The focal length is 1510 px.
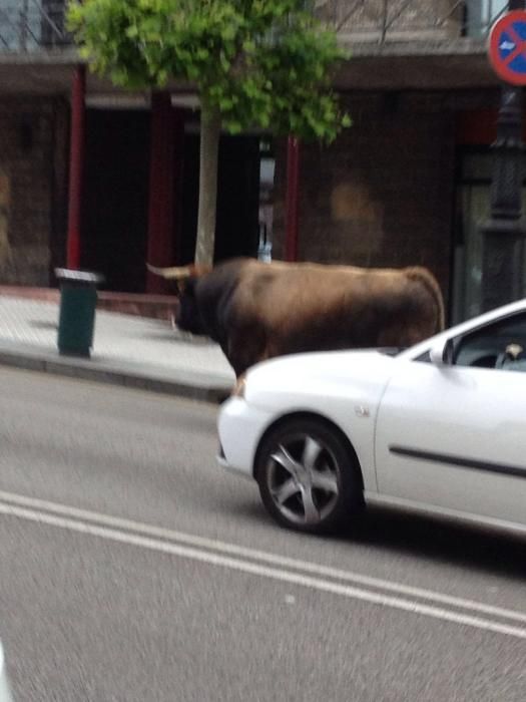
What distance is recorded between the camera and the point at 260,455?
8758 millimetres

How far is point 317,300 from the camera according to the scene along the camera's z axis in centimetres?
1336

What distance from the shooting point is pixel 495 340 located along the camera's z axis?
8273 mm

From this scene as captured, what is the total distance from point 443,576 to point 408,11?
46.3ft

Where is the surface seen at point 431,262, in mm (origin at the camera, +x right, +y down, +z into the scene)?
(2456, -1294, 22078)

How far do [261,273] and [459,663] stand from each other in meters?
7.44

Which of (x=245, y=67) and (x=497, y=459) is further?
(x=245, y=67)

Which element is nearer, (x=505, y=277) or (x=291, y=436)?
(x=291, y=436)

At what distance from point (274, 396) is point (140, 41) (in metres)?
9.42

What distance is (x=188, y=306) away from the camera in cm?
1427

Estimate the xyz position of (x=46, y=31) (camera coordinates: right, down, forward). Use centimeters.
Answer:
(-338, -499, 2364)

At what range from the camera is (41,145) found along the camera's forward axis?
25750 millimetres

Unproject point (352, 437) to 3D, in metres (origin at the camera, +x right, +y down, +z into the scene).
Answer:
(0.49, 0.48, 8.32)

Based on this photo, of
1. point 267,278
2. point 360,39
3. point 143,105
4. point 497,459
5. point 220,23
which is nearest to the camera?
point 497,459

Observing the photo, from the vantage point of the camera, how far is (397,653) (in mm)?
6418

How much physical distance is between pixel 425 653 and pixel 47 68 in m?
17.4

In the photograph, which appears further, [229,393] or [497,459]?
[229,393]

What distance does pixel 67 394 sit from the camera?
1471 centimetres

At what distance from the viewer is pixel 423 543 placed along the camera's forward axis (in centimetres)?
878

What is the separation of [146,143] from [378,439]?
1906cm

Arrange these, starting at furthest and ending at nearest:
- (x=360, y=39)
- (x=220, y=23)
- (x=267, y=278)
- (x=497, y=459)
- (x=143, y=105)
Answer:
(x=143, y=105), (x=360, y=39), (x=220, y=23), (x=267, y=278), (x=497, y=459)

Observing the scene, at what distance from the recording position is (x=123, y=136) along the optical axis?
26.7 metres

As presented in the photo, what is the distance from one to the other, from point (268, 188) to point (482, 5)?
918 cm
